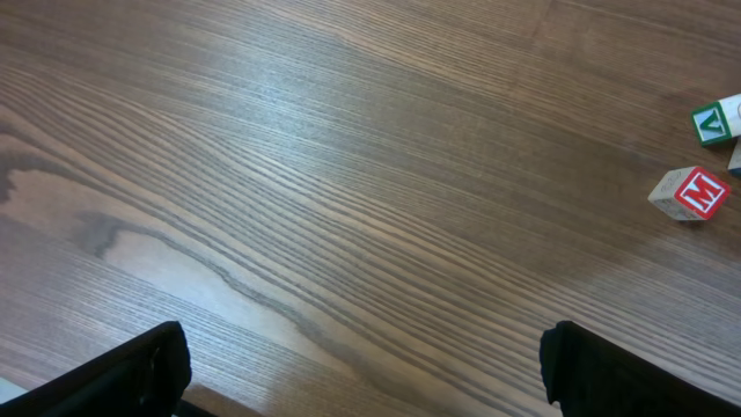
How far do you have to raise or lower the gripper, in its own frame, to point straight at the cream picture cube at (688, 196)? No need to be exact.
Down: 4 centimeters
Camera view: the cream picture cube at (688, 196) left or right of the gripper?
Right
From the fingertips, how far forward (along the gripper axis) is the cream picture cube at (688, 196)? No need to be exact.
Roughly 18 centimeters
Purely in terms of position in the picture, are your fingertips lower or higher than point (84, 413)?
Higher
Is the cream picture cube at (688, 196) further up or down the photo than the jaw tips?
Up
